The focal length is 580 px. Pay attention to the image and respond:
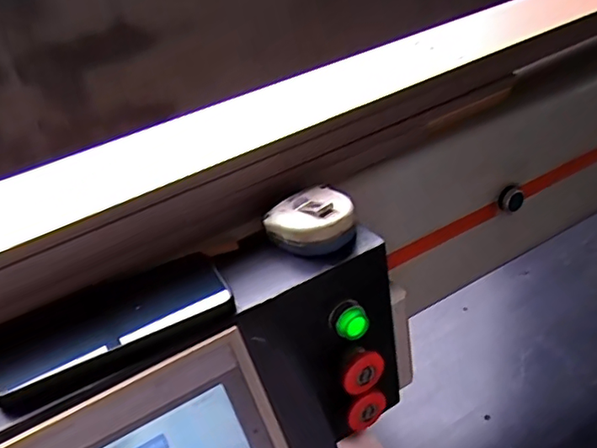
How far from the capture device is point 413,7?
5.324ft

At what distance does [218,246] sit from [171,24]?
1102 millimetres

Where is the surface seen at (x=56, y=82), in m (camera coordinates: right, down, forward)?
(-0.561, -0.330, 1.353)

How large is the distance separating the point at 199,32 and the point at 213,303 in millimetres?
1176

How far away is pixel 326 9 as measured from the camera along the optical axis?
1.55 metres

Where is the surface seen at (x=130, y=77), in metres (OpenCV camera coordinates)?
(-0.414, -0.362, 1.436)

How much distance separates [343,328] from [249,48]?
1.20 metres

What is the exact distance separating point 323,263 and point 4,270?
0.736 ft

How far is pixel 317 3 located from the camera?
5.018ft

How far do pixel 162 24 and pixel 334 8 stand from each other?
1.526 feet

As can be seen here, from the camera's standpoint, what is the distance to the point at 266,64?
1.53 metres

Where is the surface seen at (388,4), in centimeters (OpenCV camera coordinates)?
(25.4, -61.7, 161.5)

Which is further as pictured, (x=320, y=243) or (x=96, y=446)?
(x=320, y=243)

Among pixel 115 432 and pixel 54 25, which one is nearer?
pixel 115 432

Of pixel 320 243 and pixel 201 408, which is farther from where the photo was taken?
pixel 320 243

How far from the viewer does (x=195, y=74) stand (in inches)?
58.52

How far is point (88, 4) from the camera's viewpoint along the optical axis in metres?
1.33

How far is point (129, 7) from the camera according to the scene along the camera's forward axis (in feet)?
4.48

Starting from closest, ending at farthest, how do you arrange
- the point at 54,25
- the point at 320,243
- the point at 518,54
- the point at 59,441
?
the point at 59,441 < the point at 320,243 < the point at 518,54 < the point at 54,25

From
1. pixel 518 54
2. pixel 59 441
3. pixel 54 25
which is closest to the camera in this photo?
pixel 59 441

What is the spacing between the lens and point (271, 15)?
4.834ft

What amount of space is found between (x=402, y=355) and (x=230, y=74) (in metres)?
1.15

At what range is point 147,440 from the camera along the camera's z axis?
37.5 cm
